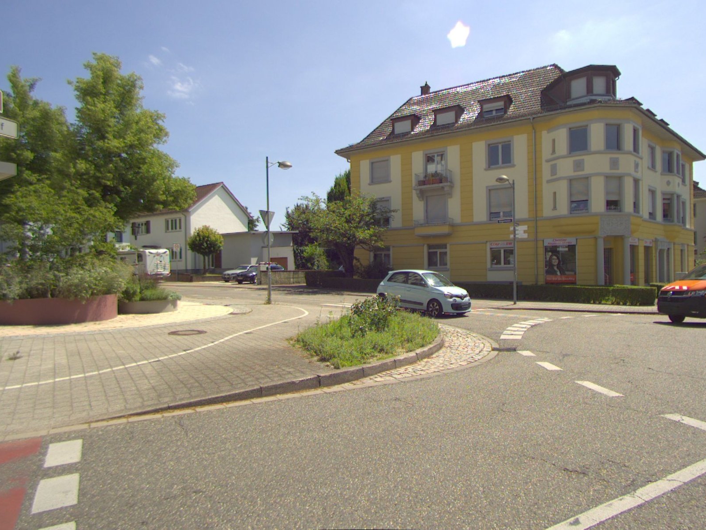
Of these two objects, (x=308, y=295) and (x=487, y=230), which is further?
(x=487, y=230)

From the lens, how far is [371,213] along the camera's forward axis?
29759mm

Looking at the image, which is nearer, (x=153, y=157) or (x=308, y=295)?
(x=308, y=295)

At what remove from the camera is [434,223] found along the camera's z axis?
3024 centimetres

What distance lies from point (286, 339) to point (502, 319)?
7.75 meters

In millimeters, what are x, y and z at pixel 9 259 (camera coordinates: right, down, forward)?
(-8260, -127, 10770)

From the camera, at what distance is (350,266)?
30907 millimetres

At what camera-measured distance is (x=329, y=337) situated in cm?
733

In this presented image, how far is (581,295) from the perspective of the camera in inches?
830

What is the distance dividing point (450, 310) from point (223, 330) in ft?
29.8

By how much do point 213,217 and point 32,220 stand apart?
37.3 m

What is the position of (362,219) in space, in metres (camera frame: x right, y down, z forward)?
(0.74, -3.28, 32.31)

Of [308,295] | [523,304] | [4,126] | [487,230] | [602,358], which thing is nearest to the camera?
[4,126]

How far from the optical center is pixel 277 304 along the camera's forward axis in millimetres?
15886

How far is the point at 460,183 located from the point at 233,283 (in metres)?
17.5

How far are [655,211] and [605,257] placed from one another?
879 centimetres

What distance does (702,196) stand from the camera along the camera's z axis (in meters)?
46.0

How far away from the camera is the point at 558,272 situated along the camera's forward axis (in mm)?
27094

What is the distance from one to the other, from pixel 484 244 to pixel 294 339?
78.2 feet

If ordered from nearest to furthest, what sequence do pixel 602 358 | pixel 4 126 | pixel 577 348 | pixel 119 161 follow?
1. pixel 4 126
2. pixel 602 358
3. pixel 577 348
4. pixel 119 161

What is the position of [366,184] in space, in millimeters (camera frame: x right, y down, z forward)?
(1046, -6072, 34360)

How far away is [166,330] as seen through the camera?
9.25m

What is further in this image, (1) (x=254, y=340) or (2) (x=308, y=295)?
(2) (x=308, y=295)
